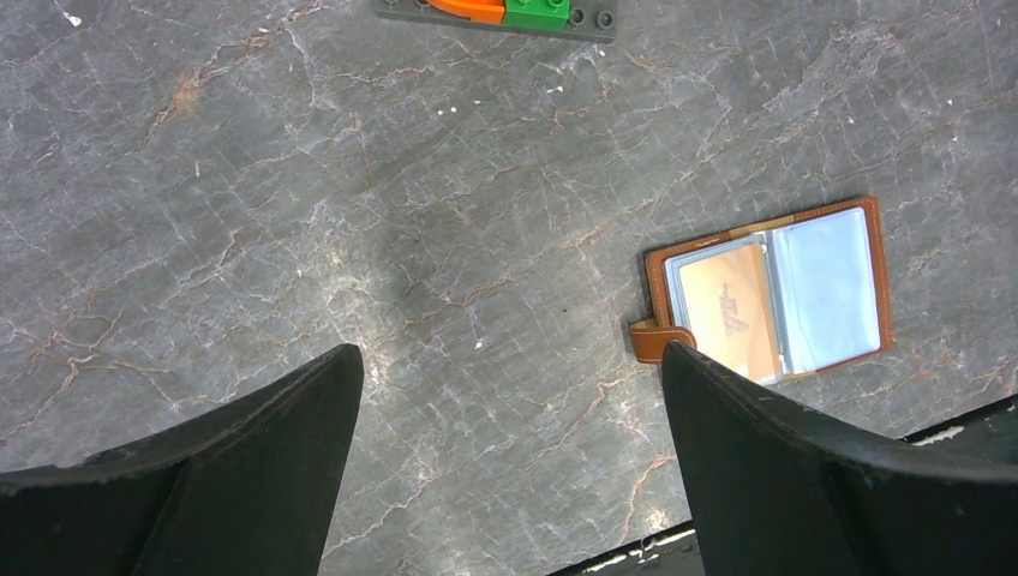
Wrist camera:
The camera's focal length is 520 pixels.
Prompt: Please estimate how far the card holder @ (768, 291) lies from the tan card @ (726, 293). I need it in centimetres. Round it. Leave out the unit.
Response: 3

